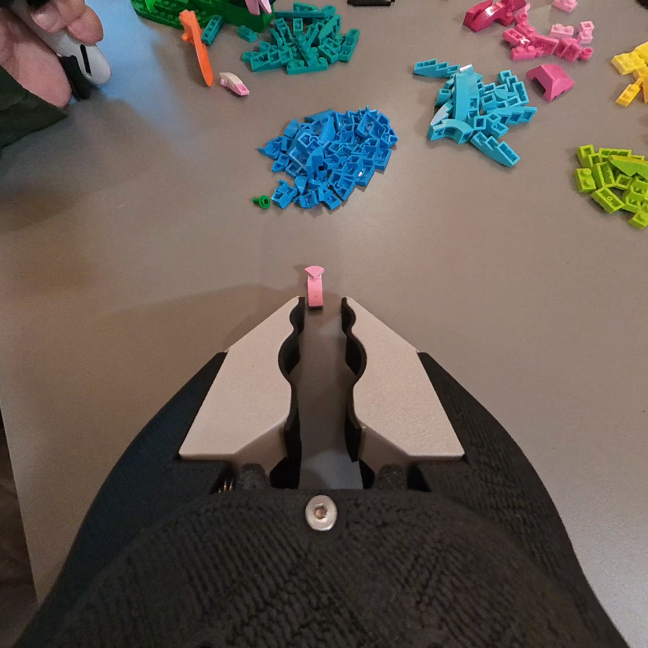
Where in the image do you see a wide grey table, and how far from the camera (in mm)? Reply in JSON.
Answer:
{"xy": [456, 298], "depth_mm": 154}

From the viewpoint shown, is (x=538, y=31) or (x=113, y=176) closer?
(x=113, y=176)

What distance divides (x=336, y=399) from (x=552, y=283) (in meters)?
0.138

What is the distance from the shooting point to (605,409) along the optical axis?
13.3cm

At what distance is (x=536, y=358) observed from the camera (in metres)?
0.142

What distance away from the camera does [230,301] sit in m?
0.159

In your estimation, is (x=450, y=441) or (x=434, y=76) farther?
(x=434, y=76)

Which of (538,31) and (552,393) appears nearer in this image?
(552,393)

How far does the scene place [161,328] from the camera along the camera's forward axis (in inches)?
6.13

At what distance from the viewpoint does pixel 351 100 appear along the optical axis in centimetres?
20.3

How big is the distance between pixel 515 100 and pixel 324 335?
0.683 ft

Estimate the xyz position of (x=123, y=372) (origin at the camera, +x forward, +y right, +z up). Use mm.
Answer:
(149, -110, -26)

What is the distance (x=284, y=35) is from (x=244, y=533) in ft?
1.065

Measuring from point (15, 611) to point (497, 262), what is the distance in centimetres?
41.0

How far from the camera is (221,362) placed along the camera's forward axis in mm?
91

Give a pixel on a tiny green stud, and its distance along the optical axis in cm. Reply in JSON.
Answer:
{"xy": [262, 201], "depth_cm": 17.3}

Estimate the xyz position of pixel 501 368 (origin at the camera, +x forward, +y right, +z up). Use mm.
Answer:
(141, 92, -23)

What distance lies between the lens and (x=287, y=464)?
5.19 inches

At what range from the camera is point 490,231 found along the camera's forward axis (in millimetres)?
166
